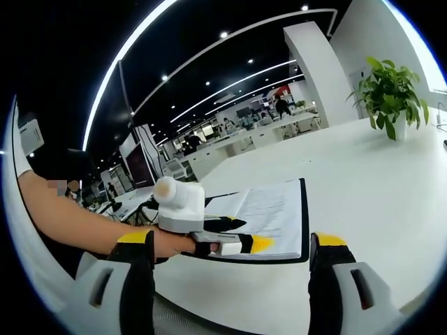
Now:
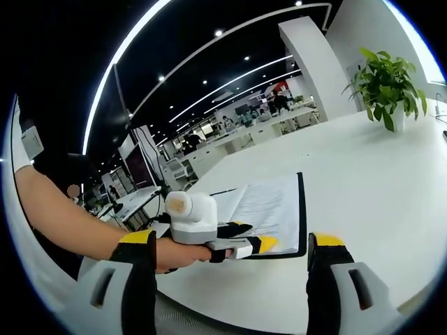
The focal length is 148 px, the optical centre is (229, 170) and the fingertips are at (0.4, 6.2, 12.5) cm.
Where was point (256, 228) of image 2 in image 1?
[258, 231]
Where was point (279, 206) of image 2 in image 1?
[281, 210]
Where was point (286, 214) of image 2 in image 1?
[288, 218]
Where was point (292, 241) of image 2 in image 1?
[295, 246]
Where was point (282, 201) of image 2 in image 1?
[284, 206]
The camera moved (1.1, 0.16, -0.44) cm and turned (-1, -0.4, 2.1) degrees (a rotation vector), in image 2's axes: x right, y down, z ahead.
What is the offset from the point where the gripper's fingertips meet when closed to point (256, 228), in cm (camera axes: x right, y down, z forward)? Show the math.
Same point in image 1: (258, 231)
Lens distortion: small
Corrected for the turn = (258, 231) rotated by (1, 0.4, -2.1) degrees = (261, 227)
Parallax in x = 261 − 256 = 5 px, too small to triangulate
Depth by eye ≈ 30.8 cm
Right of the camera ≈ 6.1 cm
Down from the camera ≈ 13.0 cm
Offset = (right, down, depth) − fingertips = (6.1, 13.0, 30.8) − (0.4, 6.2, 12.5) = (5.7, 6.8, 18.3) cm
Is that point where the fingertips would close? no
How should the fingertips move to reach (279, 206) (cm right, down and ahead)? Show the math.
Same point in image 1: (281, 210)
Lens distortion: small
Corrected for the turn = (281, 210) rotated by (1, 0.4, -2.1) degrees = (283, 205)
Parallax in x = 283 − 279 = 4 px, too small to triangulate
Depth by eye ≈ 34.5 cm
Right of the camera ≈ 12.3 cm
Down from the camera ≈ 8.9 cm
Offset = (right, down, depth) − fingertips = (12.3, 8.9, 34.5) − (0.4, 6.2, 12.5) = (11.9, 2.7, 22.0) cm
Is that point where the fingertips would close? no
